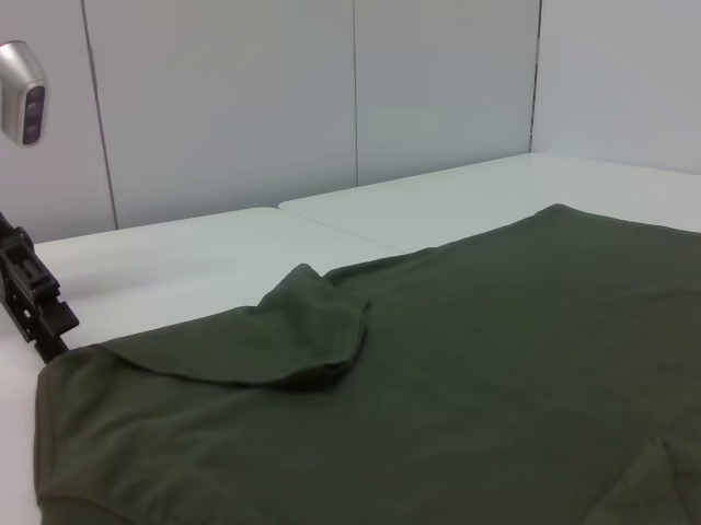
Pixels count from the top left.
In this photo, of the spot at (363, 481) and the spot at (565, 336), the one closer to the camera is the spot at (363, 481).
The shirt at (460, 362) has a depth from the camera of 19 inches.
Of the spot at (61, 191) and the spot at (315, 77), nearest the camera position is the spot at (61, 191).
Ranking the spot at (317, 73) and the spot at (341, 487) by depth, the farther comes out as the spot at (317, 73).
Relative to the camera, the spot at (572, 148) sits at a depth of 49 inches.
